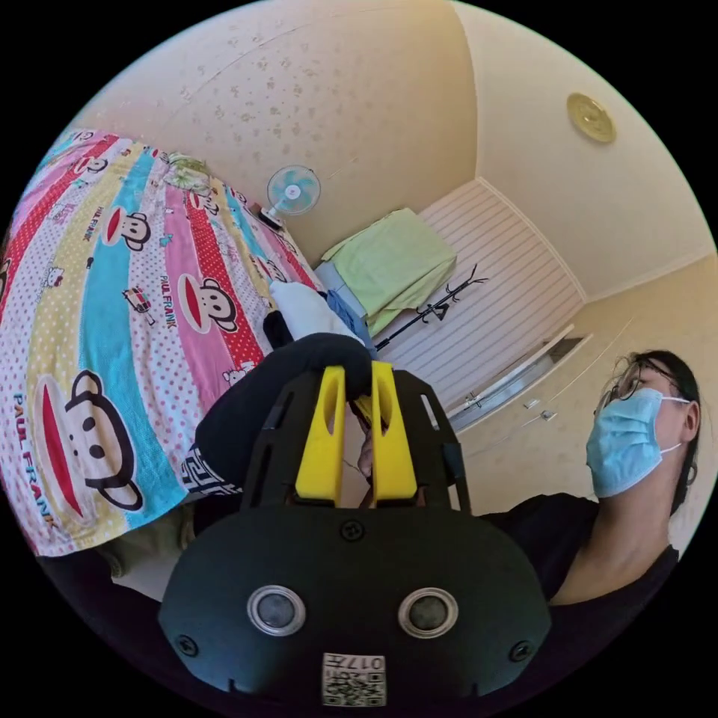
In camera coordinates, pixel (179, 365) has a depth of 29 cm.
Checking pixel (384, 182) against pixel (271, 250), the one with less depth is pixel (271, 250).
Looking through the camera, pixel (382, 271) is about 208 cm away.
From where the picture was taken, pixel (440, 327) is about 234 cm away.
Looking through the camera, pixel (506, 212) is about 197 cm away.
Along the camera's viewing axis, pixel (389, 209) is 208 cm out.
